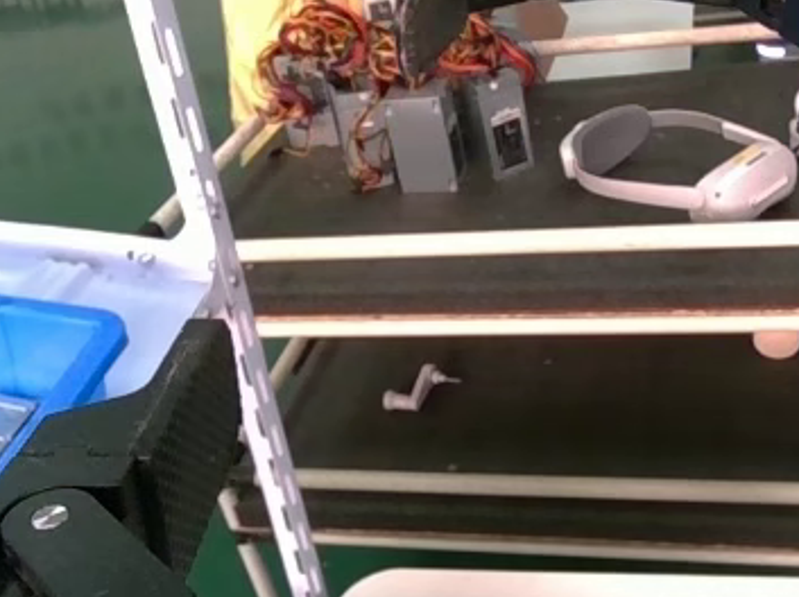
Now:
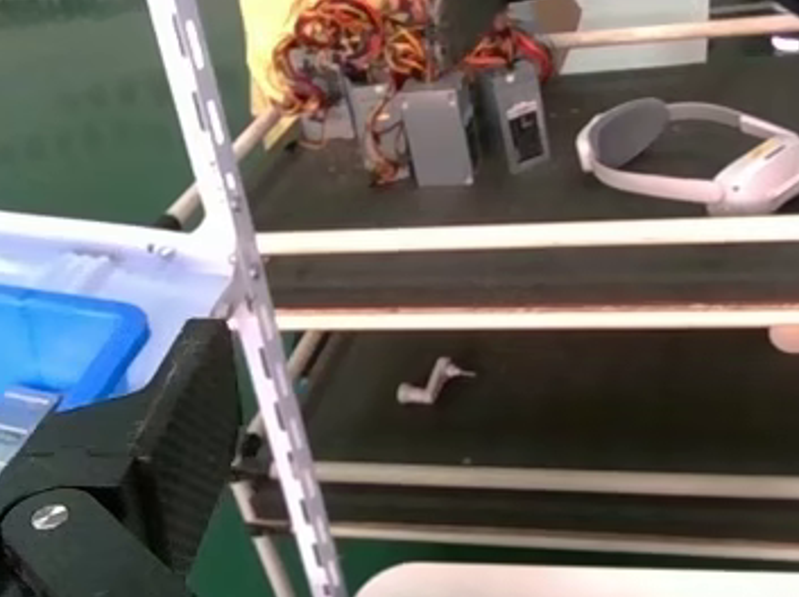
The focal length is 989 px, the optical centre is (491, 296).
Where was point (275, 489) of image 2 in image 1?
[257, 496]
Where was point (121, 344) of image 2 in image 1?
[98, 351]
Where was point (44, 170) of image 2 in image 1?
[29, 178]
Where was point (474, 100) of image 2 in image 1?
[458, 107]
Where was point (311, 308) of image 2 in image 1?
[294, 315]
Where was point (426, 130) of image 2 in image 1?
[410, 137]
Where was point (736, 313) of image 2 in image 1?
[719, 318]
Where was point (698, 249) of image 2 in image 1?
[681, 256]
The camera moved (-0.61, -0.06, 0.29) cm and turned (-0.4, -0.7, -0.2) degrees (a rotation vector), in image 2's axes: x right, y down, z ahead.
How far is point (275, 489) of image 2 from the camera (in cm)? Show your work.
Match in image 1: (257, 496)
Lens distortion: small
Corrected for the turn = (257, 496) rotated by (0.4, 0.7, 0.2) degrees = (269, 487)
Shift in x = 269 - 275 = -6 px, too small to triangulate
Estimated depth ≈ 145.1 cm
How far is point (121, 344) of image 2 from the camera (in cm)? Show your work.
Match in image 1: (98, 351)
Lens distortion: small
Corrected for the turn = (98, 351) rotated by (0.4, 0.7, 0.2) degrees = (112, 342)
Shift in x = 112 - 121 = -9 px, too small to triangulate
Estimated depth ≈ 50.2 cm
